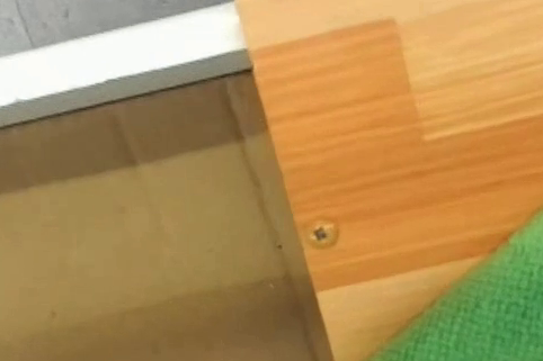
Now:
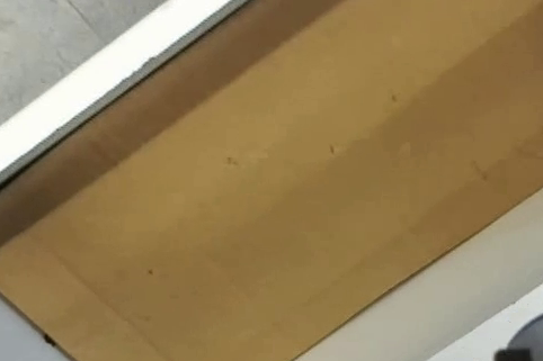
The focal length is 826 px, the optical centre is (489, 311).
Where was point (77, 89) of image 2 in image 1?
out of view
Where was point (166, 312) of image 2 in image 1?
out of view
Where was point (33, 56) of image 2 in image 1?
out of view
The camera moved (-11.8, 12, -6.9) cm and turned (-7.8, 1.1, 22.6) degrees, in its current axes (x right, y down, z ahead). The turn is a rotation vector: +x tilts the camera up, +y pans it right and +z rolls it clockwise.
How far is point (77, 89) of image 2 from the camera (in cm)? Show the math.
Same point in image 1: out of view, so can't triangulate
Depth by eye ≈ 28.6 cm
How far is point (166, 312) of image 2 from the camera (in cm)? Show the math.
Same point in image 1: out of view, so can't triangulate
Depth by eye ≈ 39.5 cm
